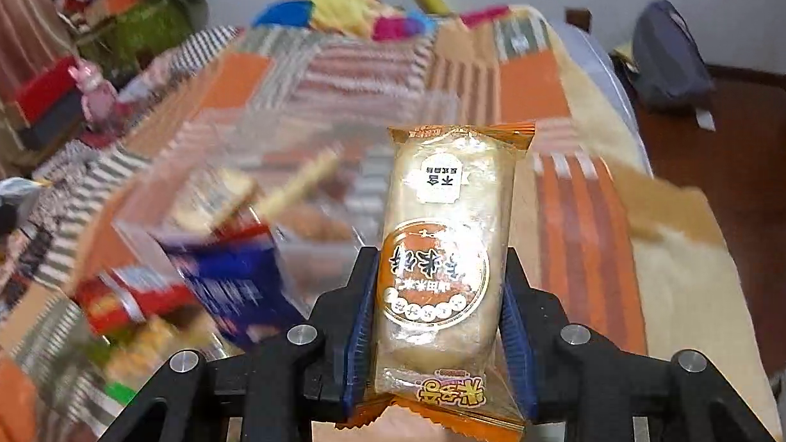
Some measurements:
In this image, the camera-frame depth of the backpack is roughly 126 cm.
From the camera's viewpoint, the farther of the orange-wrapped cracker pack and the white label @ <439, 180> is the white label.
